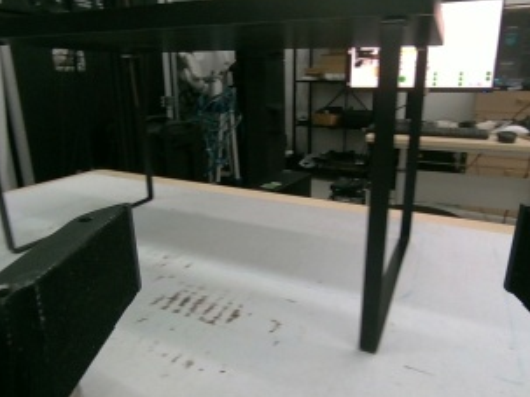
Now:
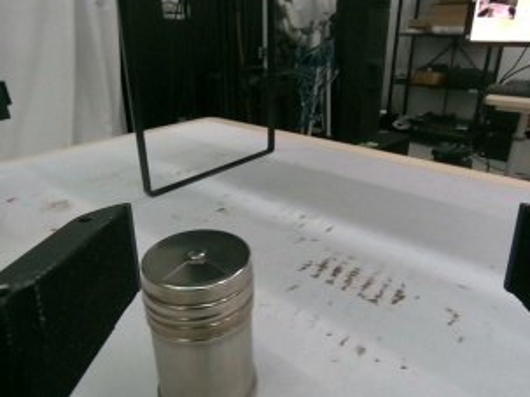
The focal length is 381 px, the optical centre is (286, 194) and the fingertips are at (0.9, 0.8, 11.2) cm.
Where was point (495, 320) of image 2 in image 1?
[309, 324]
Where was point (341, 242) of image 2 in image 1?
[196, 276]
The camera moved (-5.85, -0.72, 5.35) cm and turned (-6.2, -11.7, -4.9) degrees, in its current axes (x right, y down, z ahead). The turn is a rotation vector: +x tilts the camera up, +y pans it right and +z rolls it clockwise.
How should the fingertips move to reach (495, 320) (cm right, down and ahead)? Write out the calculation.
In image 1: (309, 324)
Lens distortion: small
Corrected for the turn = (309, 324) rotated by (6.2, 11.7, 4.9) degrees = (378, 287)
Parallax in x = 378 - 495 = -117 px
Pixels from centre = 378 - 286 = 92 px
Depth = (focal length * move right - pixels from centre * move ahead) / parallax = (381 * (-5.85) - 92 * 5.35) / (-117) = (-2228.85 - 492.2) / (-117) = -2721.05 / (-117) = 23.3 cm
Right of the camera ~ 13.0 cm
Down from the camera ~ 7.8 cm
From the fingertips = (right, down, depth) - fingertips = (13.0, 7.8, 23.3) - (0.9, 0.8, 11.2) = (12.1, 7.0, 12.1) cm
Between the fingers? no
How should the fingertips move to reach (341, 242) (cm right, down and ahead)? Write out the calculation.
In image 1: (196, 276)
Lens distortion: small
Corrected for the turn = (196, 276) rotated by (6.2, 11.7, 4.9) degrees = (272, 228)
Parallax in x = 272 - 341 = -69 px
Pixels from centre = 272 - 286 = -14 px
Depth = (focal length * move right - pixels from centre * move ahead) / parallax = (381 * (-5.85) - (-14) * 5.35) / (-69) = (-2228.85 - (-74.9)) / (-69) = -2153.95 / (-69) = 31.2 cm
Right of the camera = (x - centre x) * depth / focal length = (341 - 286) * 31.2 / 381 = 4.5 cm
Down from the camera = (y - centre y) * depth / focal length = (242 - 194) * 31.2 / 381 = 3.9 cm
From the fingertips = (right, down, depth) - fingertips = (4.5, 3.9, 31.2) - (0.9, 0.8, 11.2) = (3.6, 3.1, 20.0) cm
Between the fingers? no
